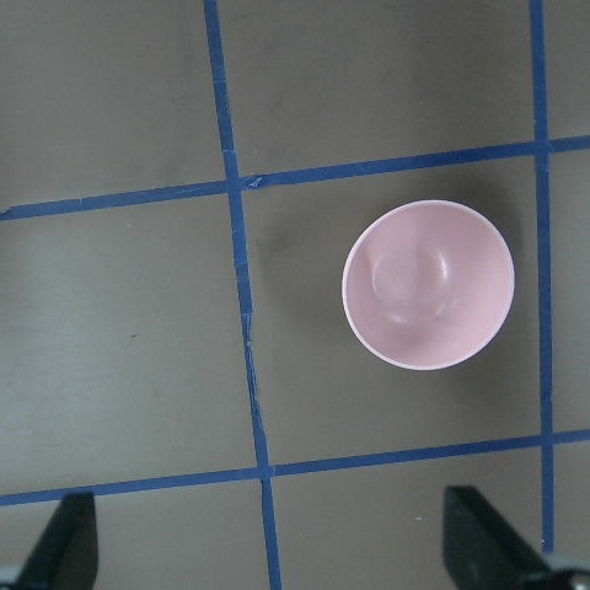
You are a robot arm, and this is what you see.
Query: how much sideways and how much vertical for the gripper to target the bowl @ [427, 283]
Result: Right by 144 mm / up by 39 mm.
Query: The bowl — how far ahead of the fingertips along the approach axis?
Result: 292 mm.
